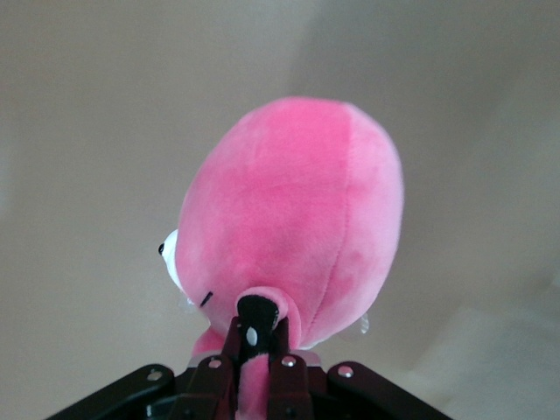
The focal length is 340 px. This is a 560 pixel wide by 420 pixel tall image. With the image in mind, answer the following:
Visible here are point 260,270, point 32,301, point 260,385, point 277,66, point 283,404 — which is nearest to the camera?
point 283,404

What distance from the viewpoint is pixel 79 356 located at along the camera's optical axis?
0.64 meters

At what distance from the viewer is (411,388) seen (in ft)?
2.16

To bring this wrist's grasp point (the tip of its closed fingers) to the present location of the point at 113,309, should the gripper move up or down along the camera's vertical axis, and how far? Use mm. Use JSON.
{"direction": "down", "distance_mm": 116}

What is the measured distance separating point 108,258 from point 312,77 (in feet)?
1.43

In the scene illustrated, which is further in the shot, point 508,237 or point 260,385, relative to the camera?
point 508,237

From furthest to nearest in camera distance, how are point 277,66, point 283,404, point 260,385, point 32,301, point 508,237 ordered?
point 32,301 > point 508,237 > point 277,66 > point 260,385 > point 283,404

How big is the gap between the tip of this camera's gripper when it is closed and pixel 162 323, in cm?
51.3

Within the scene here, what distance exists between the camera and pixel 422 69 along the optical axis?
0.45 m

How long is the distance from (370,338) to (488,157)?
0.36 meters

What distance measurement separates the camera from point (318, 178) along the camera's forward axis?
0.535 feet

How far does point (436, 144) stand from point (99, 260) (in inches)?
22.18

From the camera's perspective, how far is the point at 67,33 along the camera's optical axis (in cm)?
44.1

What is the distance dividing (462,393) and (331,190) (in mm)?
703

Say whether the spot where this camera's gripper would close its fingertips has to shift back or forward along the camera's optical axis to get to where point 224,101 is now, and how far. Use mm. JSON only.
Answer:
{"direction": "forward", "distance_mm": 305}

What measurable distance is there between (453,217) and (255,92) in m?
0.36

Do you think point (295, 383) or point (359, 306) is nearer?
point (295, 383)

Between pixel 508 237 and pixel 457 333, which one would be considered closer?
pixel 508 237

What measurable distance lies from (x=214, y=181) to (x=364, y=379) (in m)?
0.11

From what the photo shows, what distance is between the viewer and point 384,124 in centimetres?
47.6

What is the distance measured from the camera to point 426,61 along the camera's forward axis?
44.5cm

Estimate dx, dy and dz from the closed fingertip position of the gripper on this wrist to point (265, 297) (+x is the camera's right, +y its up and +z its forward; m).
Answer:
(0.004, 0.025, -0.028)

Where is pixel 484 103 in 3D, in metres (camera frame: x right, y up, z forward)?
(0.279, 0.149, 0.463)

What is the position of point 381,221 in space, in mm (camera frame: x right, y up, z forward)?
(49, -5, 168)

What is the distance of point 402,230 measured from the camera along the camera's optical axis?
53.5 centimetres

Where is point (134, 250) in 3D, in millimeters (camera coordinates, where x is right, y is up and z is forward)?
(-244, -65, 557)

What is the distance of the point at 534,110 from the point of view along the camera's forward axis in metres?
0.46
